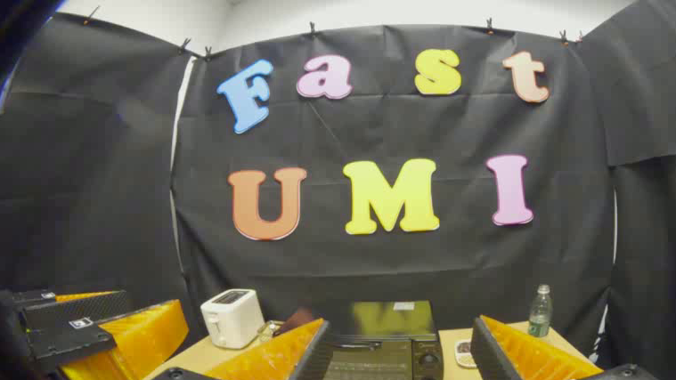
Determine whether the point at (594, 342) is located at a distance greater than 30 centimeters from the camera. Yes.
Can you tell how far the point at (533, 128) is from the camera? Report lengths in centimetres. 95.2 centimeters from the camera.
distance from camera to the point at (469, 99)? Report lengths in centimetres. The depth is 105.0 centimeters.
